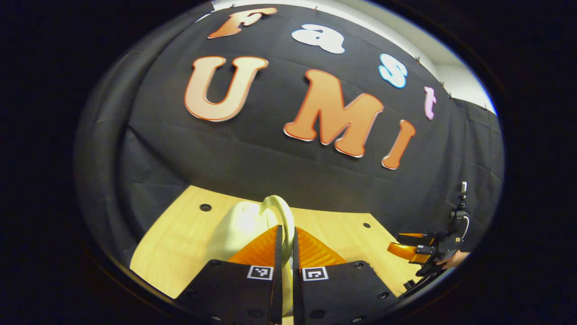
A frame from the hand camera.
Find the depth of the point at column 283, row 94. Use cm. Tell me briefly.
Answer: Looks like 47.8 cm.
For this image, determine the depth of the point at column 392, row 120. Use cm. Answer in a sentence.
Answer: It's roughly 54.9 cm from the lens.
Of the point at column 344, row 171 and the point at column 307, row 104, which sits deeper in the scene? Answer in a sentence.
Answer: The point at column 344, row 171, it's more distant.
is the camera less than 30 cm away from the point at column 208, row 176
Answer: No.
